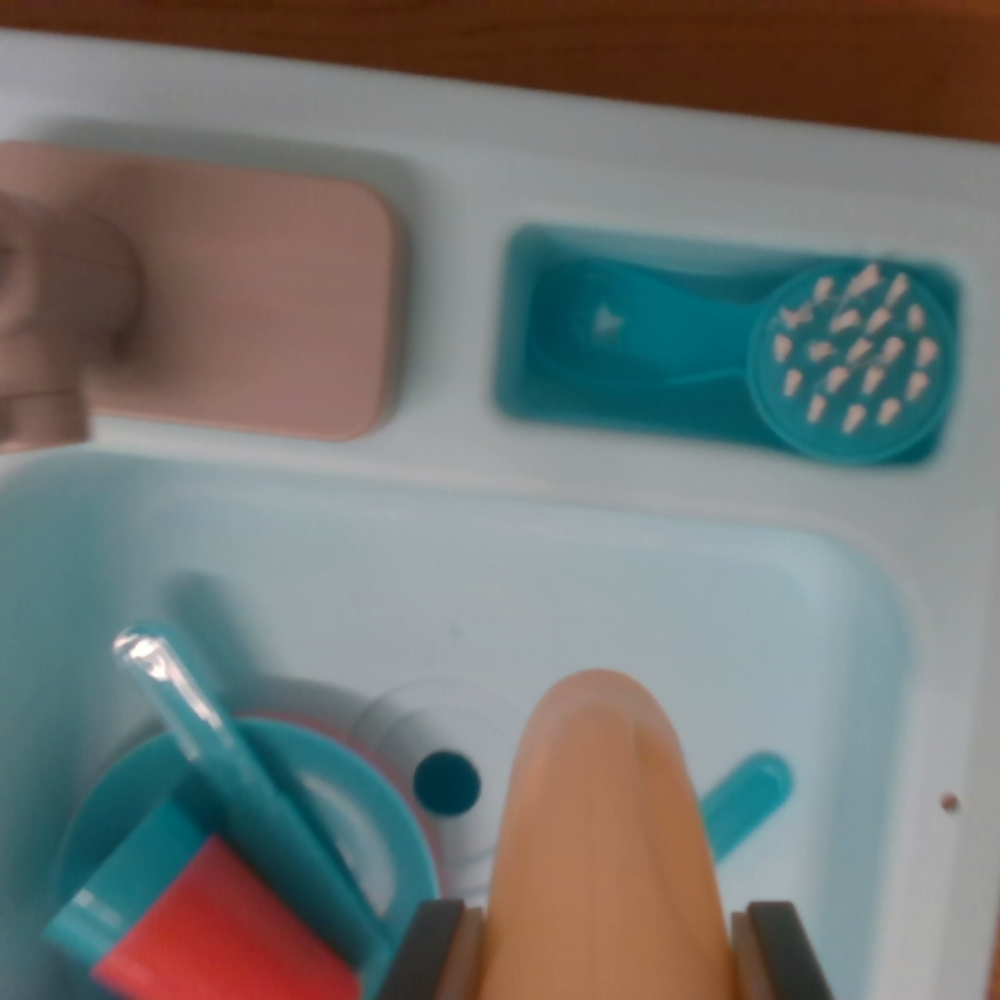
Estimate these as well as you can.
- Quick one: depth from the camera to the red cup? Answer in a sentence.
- From the lens, the red cup is about 29.8 cm away.
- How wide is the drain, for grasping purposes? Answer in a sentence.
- The physical width of the drain comes out to 1.7 cm.
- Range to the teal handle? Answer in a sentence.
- The depth of the teal handle is 32.6 cm.
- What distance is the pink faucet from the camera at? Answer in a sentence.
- By my estimate, the pink faucet is 20.3 cm from the camera.
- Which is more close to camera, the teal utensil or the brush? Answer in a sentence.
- Between the brush and the teal utensil, the nearer to the camera turns out to be the brush.
